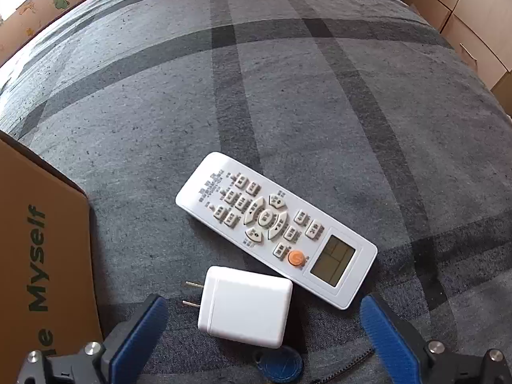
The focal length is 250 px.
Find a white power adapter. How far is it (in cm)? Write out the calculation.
Location: (245, 307)
Edges: (201, 298), (287, 315)
Size in the image = sqrt((287 - 201)^2 + (315 - 298)^2) = 88 px
Actual size ≈ 4.9 cm
Depth = focal length * actual size / size in the image = 250 * 4.9 / 88 = 13.9 cm
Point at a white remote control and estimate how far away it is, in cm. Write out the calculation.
Location: (265, 219)
Edges: (257, 259), (297, 196)
Size in the image = sqrt((297 - 257)^2 + (259 - 196)^2) = 75 px
Actual size ≈ 4.6 cm
Depth = focal length * actual size / size in the image = 250 * 4.6 / 75 = 15.3 cm
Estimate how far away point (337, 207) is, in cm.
16.2
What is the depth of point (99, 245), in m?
0.162
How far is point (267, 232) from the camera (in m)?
0.148
